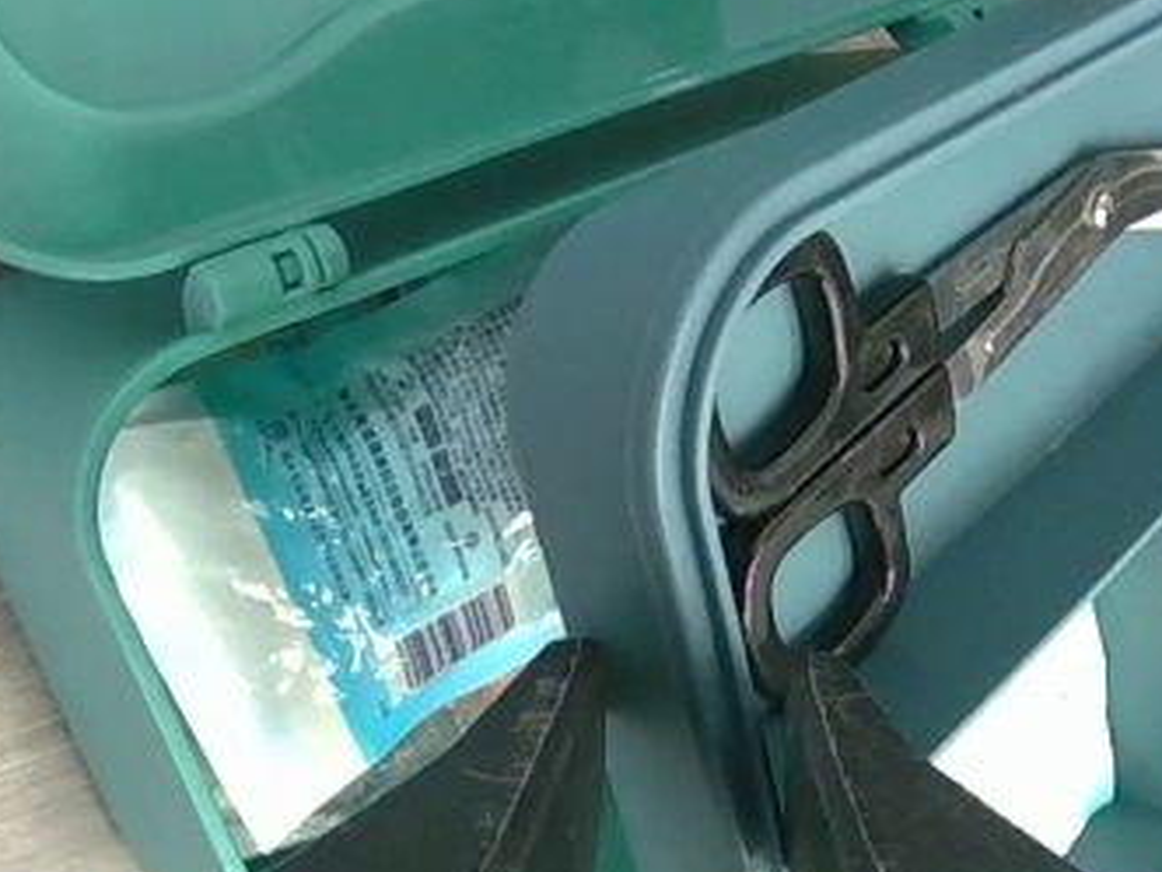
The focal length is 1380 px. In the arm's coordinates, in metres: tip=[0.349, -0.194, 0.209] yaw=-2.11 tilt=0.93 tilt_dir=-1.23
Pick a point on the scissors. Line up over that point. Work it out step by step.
Scissors: pixel (894, 362)
Spot straight below the gripper: (224, 487)
Error right in the image ≈ 0.039 m
Error up in the image ≈ 0.030 m
Image right, in the arm's axes = (cos(yaw), sin(yaw)) = (cos(-2.11), sin(-2.11)) = (-0.513, -0.858)
Image up, in the arm's axes = (-sin(yaw), cos(yaw)) = (0.858, -0.513)
Move = error right * image right + error up * image up = 0.039 * (-0.513, -0.858) + 0.030 * (0.858, -0.513) = (0.006, -0.049) m
Goal = tip + move = (0.349, -0.194) + (0.006, -0.049) = (0.355, -0.243) m
Distance to move = sqrt(0.006^2 + (-0.049)^2) = 0.049 m
Lined up already (within 0.02 m)? 0.049 >= 0.02, so no
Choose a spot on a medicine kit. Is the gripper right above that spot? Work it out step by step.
Medicine kit: pixel (288, 5)
Spot straight below the gripper: (224, 487)
Error right in the image ≈ 0.004 m
Error up in the image ≈ 0.079 m
Image right, in the arm's axes = (cos(yaw), sin(yaw)) = (cos(-2.11), sin(-2.11)) = (-0.513, -0.858)
Image up, in the arm's axes = (-sin(yaw), cos(yaw)) = (0.858, -0.513)
Move = error right * image right + error up * image up = 0.004 * (-0.513, -0.858) + 0.079 * (0.858, -0.513) = (0.066, -0.044) m
Goal = tip + move = (0.349, -0.194) + (0.066, -0.044) = (0.415, -0.238) m
Distance to move = sqrt(0.066^2 + (-0.044)^2) = 0.079 m
Lined up (within 0.02 m)? 0.079 >= 0.02, so no
